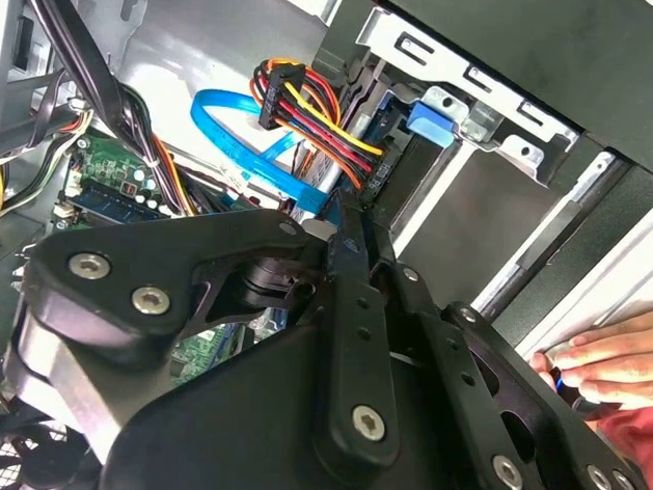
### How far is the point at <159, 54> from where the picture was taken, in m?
0.277 metres

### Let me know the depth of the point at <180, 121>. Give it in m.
0.300 metres

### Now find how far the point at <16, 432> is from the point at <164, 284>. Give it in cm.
35.1 centimetres

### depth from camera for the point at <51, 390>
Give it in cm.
7.2 centimetres

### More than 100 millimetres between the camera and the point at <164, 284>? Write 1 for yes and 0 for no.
0

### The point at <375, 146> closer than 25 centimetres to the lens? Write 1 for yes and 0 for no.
1

